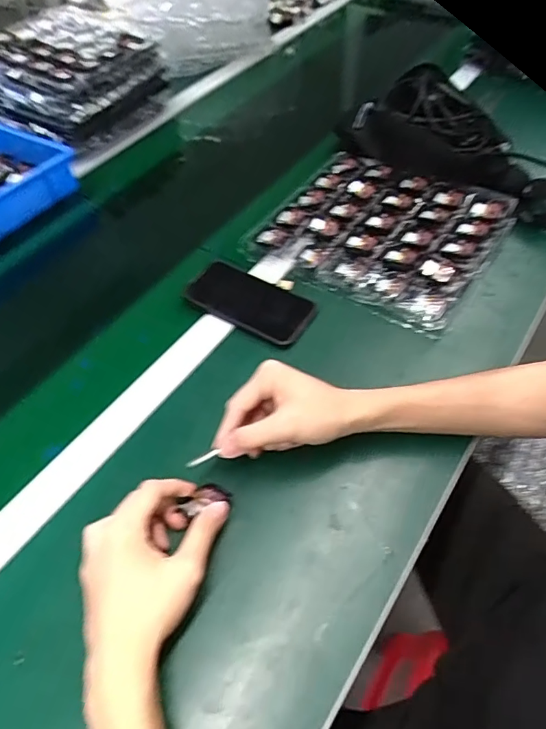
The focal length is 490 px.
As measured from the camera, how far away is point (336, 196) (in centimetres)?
69.2

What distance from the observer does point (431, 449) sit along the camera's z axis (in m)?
0.48

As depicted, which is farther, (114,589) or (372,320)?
(372,320)

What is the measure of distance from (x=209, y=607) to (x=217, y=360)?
26.0cm

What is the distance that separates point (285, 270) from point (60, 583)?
430 mm

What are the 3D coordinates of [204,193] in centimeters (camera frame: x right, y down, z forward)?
(-15.8, -39.0, 112.5)

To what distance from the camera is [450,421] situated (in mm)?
465

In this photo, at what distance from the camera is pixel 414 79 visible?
2.297 feet

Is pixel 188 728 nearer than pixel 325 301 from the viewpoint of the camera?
Yes

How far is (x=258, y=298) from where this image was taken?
1.978 ft

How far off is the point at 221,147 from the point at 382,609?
1.09 m

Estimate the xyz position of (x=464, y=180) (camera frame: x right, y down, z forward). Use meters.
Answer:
(0.261, -0.251, 0.672)

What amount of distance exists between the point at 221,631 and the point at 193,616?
27 millimetres

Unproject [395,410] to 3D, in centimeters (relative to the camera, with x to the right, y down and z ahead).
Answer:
(11.3, 4.2, 45.4)

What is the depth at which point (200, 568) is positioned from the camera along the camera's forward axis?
0.39m

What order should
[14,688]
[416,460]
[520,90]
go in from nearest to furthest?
[14,688], [416,460], [520,90]

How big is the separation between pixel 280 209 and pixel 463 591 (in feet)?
1.82

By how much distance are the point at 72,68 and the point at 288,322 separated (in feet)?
1.97

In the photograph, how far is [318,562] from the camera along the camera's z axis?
429 millimetres

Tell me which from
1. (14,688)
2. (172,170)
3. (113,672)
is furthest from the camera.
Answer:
(172,170)

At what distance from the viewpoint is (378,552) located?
43.0 centimetres

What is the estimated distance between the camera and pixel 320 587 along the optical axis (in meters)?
0.42

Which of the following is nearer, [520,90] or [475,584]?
[475,584]
